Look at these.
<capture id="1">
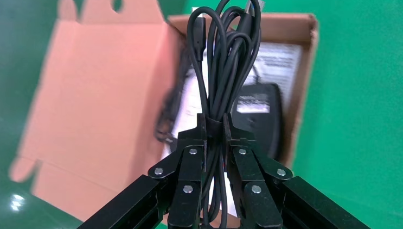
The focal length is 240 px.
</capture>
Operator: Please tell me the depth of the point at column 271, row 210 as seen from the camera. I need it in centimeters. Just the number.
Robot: 8.2
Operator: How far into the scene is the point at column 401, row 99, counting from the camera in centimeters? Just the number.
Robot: 22.6
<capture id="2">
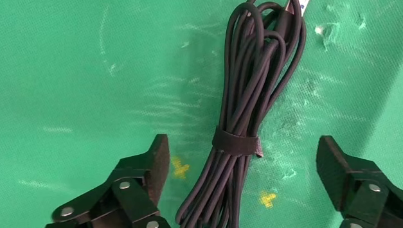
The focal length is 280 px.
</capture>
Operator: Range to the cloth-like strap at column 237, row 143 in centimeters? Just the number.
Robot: 13.5
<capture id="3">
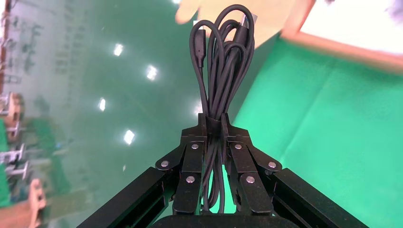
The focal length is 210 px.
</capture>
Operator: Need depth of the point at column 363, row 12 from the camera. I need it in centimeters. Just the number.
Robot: 26.8
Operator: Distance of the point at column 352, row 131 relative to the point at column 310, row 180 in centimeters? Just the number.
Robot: 9.4
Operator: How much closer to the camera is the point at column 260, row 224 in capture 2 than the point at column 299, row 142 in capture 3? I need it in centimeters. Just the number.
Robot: 16.3
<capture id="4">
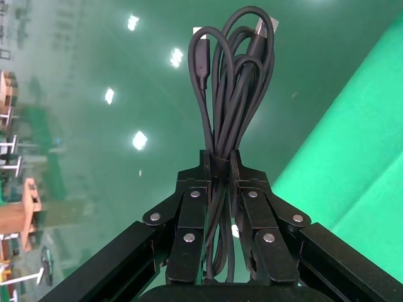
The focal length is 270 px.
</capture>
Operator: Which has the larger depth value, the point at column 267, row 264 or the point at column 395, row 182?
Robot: point at column 395, row 182
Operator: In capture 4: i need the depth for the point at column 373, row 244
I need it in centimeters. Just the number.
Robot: 35.5
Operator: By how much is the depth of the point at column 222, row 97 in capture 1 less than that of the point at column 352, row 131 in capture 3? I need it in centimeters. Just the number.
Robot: 12.5
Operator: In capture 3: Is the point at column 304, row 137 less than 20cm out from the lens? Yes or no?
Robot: no
